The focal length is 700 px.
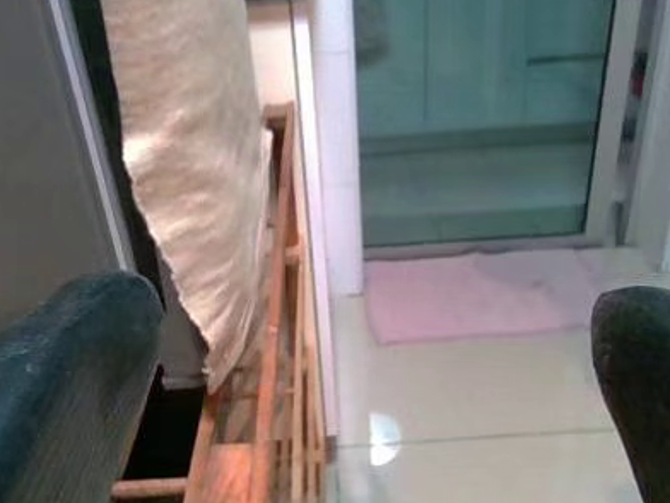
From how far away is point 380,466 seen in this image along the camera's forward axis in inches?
43.75

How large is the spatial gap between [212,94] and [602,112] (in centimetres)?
134.2

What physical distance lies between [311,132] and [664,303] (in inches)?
30.36

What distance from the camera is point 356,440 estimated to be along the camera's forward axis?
1164 millimetres

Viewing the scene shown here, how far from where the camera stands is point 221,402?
36.0 cm

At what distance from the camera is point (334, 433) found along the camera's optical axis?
1066 millimetres

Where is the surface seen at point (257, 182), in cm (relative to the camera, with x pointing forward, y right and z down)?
(48.1, -5.5, -4.7)

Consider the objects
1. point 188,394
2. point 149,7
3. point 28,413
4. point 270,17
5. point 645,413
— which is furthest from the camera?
point 270,17

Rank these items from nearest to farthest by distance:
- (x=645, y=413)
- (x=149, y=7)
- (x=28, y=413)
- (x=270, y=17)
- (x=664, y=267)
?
(x=28, y=413) → (x=645, y=413) → (x=149, y=7) → (x=270, y=17) → (x=664, y=267)

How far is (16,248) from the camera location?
1.013 feet

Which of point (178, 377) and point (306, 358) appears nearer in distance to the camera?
point (178, 377)

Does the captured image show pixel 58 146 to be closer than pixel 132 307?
No

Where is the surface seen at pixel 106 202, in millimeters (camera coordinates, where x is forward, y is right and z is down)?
(299, -100, -21)

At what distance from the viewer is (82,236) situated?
30.5 cm

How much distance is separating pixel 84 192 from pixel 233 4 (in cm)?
22.3

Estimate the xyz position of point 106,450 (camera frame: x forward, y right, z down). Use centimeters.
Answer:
(8.3, -2.8, 2.4)

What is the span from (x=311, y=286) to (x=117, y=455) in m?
0.84

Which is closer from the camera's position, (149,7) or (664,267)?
(149,7)

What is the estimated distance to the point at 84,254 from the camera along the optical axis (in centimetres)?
30.9

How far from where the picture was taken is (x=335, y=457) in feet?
3.72

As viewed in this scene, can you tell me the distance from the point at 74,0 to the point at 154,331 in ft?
0.67

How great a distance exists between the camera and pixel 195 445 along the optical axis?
337 millimetres

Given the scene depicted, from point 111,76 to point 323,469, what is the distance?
0.87 metres
